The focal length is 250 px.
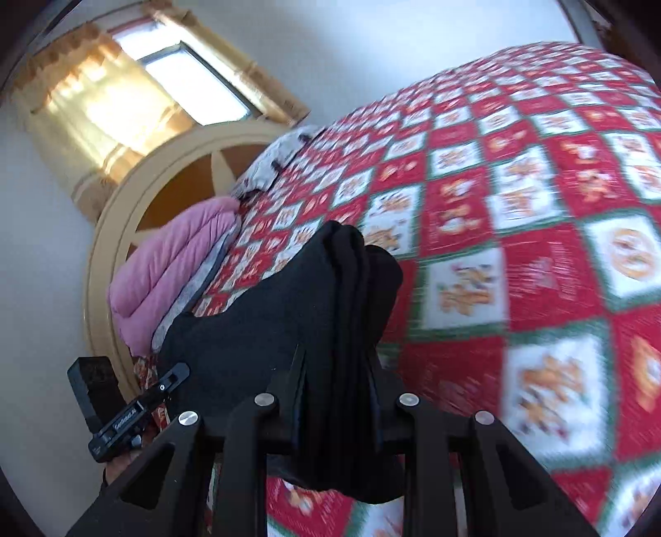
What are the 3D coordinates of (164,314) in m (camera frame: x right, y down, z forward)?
(-0.454, 0.083, 0.575)

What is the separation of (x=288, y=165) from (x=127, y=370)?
1.108 metres

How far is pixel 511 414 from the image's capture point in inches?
4.28

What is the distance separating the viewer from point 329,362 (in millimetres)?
99

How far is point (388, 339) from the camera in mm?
205

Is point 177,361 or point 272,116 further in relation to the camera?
point 272,116

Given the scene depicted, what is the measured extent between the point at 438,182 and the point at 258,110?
167.4cm

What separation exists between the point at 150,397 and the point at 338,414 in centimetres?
22.9

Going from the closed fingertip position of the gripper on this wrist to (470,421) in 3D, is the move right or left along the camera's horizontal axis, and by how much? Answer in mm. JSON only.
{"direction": "right", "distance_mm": 44}

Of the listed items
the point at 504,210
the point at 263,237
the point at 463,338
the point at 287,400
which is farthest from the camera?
the point at 263,237

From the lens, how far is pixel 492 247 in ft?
0.623

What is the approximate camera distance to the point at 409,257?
24.7cm

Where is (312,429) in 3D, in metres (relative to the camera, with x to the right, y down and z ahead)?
(-0.008, 0.055, 0.085)

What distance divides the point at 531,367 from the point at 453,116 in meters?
0.498

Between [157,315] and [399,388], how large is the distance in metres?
0.685

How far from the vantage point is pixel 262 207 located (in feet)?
2.520

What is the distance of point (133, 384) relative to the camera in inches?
29.08

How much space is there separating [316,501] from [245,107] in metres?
1.963

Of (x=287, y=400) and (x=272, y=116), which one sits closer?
(x=287, y=400)

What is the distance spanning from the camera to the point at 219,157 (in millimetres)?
1108

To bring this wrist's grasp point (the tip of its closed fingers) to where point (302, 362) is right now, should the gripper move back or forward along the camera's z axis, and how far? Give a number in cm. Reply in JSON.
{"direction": "back", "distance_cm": 2.8}

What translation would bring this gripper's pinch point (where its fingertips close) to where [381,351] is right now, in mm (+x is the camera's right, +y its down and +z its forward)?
(39, 19, 72)

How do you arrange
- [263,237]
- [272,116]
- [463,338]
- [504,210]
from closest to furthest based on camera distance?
[463,338]
[504,210]
[263,237]
[272,116]

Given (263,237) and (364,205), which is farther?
(263,237)

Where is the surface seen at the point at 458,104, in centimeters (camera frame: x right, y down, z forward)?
(28.5, -40.7, 41.4)

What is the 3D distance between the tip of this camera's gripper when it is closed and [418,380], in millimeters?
78

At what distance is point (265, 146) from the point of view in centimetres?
132.7
